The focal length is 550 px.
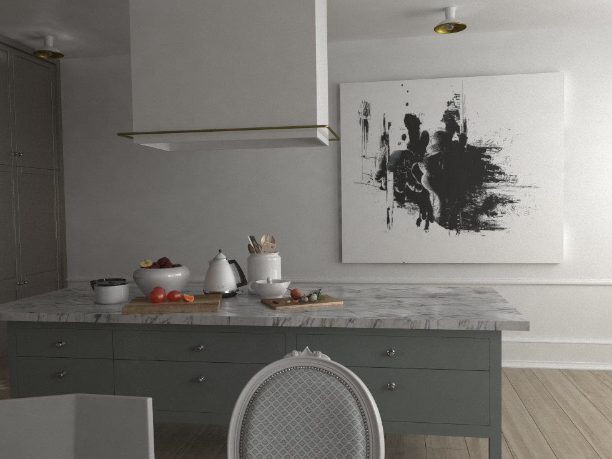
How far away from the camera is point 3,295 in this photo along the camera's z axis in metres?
3.85

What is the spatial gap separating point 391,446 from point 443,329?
0.81 m

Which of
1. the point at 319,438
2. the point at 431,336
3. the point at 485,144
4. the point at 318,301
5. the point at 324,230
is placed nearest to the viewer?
the point at 319,438

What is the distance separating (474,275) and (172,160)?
8.04ft

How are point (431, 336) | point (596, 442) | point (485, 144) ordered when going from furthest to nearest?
point (485, 144), point (596, 442), point (431, 336)

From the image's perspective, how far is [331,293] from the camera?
9.17 feet

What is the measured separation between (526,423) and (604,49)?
257cm

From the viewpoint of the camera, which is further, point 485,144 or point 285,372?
point 485,144

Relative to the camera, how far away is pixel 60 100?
14.7ft

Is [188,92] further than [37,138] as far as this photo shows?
No

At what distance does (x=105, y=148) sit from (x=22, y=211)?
0.80 m

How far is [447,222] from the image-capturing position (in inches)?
156

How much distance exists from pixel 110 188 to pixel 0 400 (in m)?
3.37

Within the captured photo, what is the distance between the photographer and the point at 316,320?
7.23ft

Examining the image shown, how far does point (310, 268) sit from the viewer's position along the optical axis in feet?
13.7

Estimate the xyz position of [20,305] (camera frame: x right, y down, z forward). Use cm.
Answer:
(-133, 36, 260)

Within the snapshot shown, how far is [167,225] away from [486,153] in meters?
2.45

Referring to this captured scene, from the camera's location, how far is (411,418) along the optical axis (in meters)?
2.25

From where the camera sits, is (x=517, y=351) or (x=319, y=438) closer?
(x=319, y=438)

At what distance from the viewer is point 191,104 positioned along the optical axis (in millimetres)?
2634

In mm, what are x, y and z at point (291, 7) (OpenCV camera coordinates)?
(-64, -1015, 2532)

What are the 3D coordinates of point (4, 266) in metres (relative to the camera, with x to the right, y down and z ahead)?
(-2.09, 0.26, 3.86)

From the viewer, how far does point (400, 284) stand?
4.08 m
